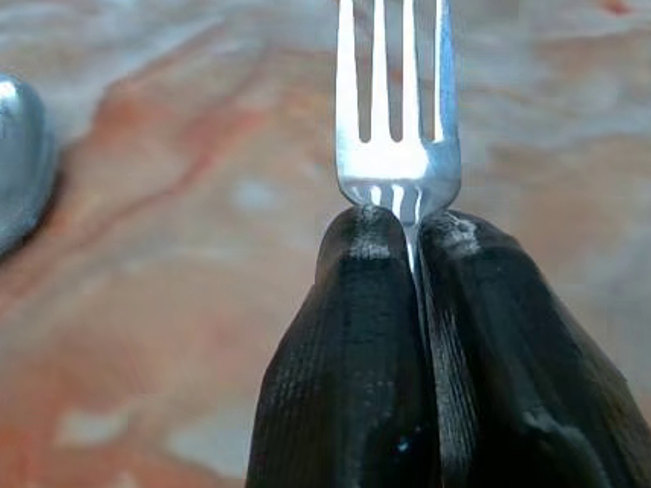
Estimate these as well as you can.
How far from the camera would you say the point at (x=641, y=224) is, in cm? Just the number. 15.1
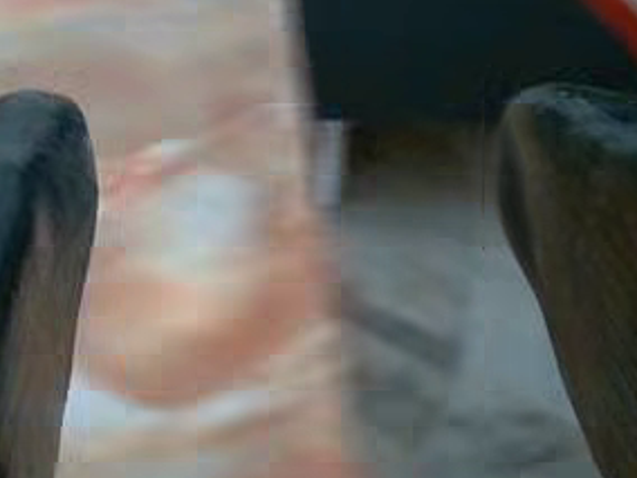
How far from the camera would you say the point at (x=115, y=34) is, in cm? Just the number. 36.1
